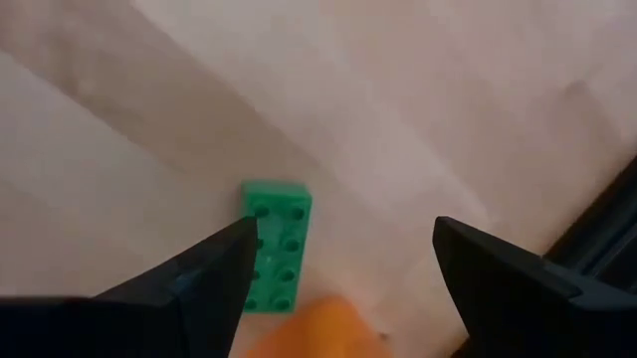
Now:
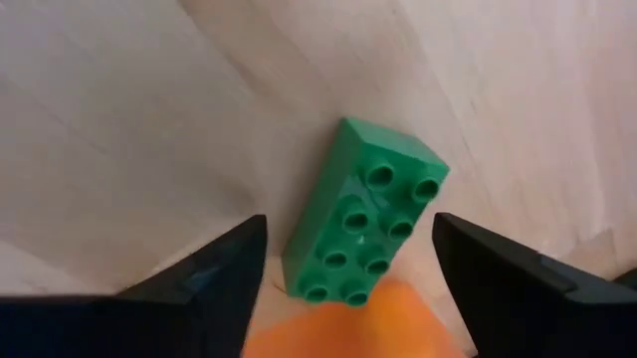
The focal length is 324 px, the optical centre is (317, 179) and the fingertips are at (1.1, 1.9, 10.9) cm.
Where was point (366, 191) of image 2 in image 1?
[257, 221]
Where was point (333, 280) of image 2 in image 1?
[260, 292]
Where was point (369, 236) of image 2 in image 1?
[272, 254]
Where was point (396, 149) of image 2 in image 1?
[270, 193]
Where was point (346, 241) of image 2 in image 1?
[258, 261]
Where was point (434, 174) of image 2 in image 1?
[299, 204]
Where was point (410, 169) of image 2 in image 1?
[282, 204]
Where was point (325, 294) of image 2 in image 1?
[256, 304]
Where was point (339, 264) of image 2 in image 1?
[257, 278]
